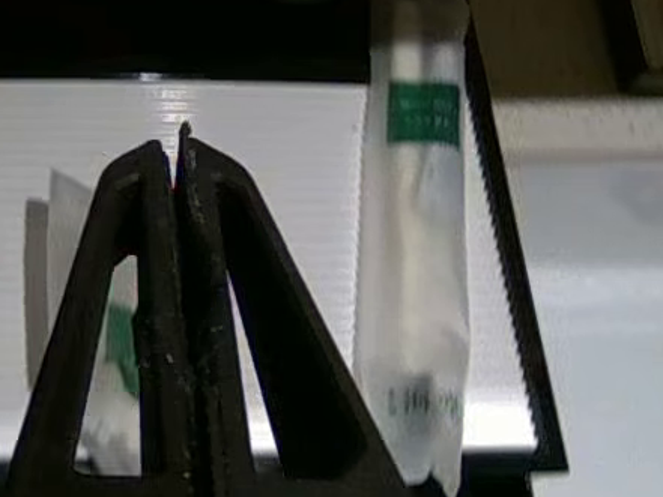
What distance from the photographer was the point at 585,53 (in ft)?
1.738

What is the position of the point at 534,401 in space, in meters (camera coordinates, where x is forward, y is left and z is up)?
(0.372, -0.068, -0.054)

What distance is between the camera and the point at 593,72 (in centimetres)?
52.7

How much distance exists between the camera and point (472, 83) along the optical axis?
420 mm

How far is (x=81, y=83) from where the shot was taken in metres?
0.364

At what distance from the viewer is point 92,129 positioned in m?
0.358

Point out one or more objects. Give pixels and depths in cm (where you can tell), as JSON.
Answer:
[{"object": "sachet", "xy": [112, 346]}, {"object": "long packet", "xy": [414, 274], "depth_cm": 36.9}, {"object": "box", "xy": [271, 167]}]

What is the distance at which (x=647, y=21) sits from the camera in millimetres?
527

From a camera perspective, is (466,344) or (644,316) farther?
(644,316)

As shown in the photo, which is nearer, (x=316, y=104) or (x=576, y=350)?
(x=316, y=104)

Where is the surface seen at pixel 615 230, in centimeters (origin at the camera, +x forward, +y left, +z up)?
(59.1, -15.0, 1.1)

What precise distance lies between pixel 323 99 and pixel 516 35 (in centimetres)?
16.5

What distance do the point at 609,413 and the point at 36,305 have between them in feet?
1.316

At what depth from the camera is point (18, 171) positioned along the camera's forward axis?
343mm

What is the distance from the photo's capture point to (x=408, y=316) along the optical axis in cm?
36.0

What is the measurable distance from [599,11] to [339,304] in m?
0.261

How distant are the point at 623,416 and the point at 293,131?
1.088 feet

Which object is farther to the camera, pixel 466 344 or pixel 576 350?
pixel 576 350
